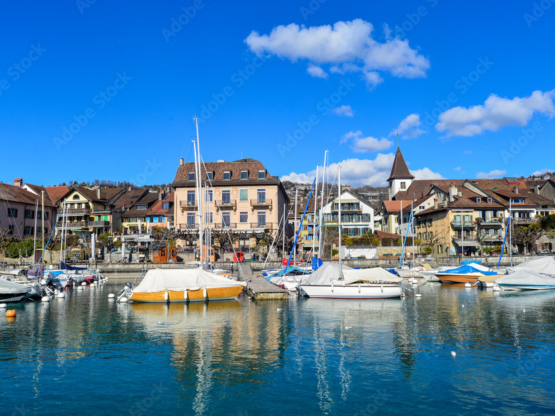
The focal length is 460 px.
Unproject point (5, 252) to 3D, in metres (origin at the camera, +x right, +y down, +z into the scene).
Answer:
(-39.79, 6.57, 67.05)

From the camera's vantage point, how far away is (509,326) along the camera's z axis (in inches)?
1006

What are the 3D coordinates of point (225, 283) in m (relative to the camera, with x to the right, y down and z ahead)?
(-4.05, 5.87, 35.75)

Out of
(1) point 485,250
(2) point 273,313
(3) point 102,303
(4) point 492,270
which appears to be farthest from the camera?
(1) point 485,250

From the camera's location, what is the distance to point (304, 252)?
7552 cm

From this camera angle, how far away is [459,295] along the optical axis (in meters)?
40.5

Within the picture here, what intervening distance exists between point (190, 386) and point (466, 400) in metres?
8.81

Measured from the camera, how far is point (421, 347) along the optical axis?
20.7 metres

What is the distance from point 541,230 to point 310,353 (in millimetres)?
69542

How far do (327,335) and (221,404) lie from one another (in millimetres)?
10206

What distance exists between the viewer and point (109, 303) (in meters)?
36.2

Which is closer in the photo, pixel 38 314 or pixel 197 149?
pixel 38 314

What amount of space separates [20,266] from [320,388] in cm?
5782

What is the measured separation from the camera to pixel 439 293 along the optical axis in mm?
42769

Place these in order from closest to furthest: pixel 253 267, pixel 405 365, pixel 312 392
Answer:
pixel 312 392 < pixel 405 365 < pixel 253 267

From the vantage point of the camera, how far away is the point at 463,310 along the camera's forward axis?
31365mm

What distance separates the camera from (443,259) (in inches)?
2643

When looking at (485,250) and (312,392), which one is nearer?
(312,392)

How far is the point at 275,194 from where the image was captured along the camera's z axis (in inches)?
2963

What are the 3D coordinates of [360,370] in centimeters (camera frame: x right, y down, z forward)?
(307, 605, 1727)

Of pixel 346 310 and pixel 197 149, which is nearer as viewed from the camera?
pixel 346 310

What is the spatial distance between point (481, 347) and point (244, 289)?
24903 mm

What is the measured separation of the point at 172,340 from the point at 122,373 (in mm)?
5499
